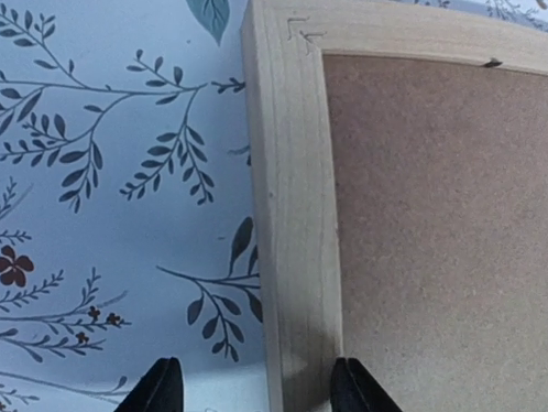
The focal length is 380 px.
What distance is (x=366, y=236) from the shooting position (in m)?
0.115

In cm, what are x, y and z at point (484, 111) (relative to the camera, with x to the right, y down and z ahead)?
(7.9, -3.4, 12.2)

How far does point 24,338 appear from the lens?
0.103 m

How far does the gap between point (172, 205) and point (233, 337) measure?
0.047 meters

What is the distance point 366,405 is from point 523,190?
0.107 metres

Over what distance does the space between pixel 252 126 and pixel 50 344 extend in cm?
9.8

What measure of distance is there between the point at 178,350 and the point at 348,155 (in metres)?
0.083

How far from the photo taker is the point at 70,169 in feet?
0.347

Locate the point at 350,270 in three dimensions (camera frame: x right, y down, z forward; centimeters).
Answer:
(2.4, 2.0, 11.4)

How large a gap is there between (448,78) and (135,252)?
12.1cm

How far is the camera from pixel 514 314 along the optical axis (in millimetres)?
126

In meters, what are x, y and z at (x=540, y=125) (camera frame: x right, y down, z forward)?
(0.112, -0.032, 0.127)

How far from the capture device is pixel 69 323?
4.18 inches

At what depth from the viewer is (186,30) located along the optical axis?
0.368 feet

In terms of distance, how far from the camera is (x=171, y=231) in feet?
0.370

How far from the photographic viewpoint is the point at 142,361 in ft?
0.365

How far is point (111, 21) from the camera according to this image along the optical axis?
0.107 m
